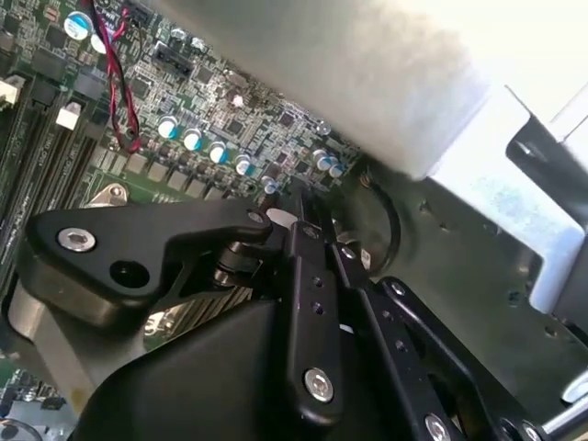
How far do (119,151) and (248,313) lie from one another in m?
0.129

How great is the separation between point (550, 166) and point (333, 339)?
5.9 cm

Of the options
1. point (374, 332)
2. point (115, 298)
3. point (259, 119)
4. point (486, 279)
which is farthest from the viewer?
point (259, 119)

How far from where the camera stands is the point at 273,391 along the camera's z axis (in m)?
0.064

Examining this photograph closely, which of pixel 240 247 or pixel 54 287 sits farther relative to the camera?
pixel 240 247

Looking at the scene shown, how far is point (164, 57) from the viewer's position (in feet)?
0.508

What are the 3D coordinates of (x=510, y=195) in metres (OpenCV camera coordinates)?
(0.038, -0.004, 0.063)

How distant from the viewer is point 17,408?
0.833 feet

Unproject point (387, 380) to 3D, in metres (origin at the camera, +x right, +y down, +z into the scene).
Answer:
(0.019, 0.032, 0.072)

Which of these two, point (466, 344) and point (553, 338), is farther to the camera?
point (466, 344)

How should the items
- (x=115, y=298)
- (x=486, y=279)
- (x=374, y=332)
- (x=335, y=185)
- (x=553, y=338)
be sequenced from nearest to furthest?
(x=115, y=298) → (x=374, y=332) → (x=553, y=338) → (x=486, y=279) → (x=335, y=185)

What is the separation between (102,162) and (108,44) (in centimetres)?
5.5

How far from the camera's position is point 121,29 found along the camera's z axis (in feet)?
0.467

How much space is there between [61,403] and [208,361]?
0.905ft

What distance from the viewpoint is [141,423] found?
0.051 metres

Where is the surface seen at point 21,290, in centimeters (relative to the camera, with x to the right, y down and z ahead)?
(-5.0, 1.3, 6.6)

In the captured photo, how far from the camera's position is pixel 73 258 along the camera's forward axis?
64 millimetres

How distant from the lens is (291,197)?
0.157m

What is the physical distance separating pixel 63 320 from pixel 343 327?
0.062m

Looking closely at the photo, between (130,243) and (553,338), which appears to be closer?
(130,243)

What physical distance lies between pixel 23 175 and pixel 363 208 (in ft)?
0.562

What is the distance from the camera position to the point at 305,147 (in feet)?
0.647

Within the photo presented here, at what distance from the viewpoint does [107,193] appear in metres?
0.182
